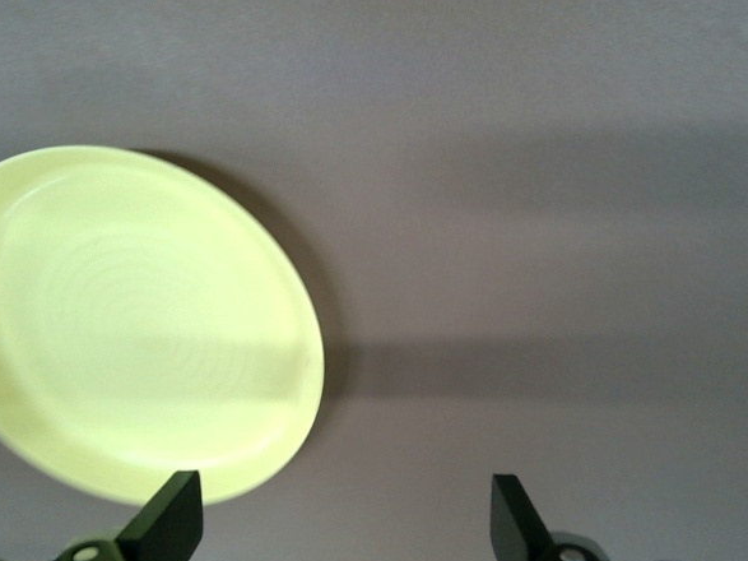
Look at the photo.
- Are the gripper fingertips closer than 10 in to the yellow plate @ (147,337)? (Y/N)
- Y.
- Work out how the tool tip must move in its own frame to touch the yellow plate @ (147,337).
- Left: 4.1 in; up: 1.4 in; forward: 3.2 in.
